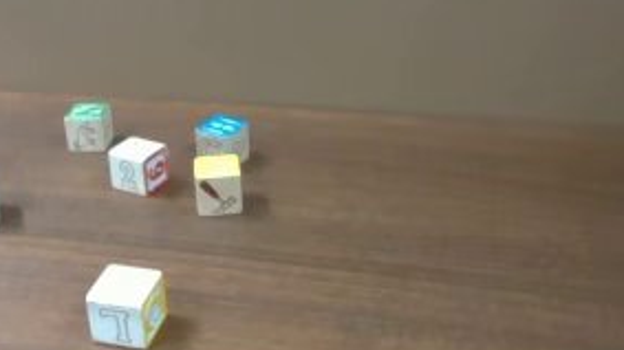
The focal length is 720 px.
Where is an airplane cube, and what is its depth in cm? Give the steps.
Location: (137, 157)
Endpoints: (111, 166), (168, 166)
Size in the image = 168 - 111 = 57 px
Actual size ≈ 4.0 cm
Distance = focal length · actual size / size in the image = 720 · 4.0 / 57 = 50.5 cm
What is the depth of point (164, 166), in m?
0.512
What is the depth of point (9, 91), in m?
0.683
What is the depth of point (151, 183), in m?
0.508
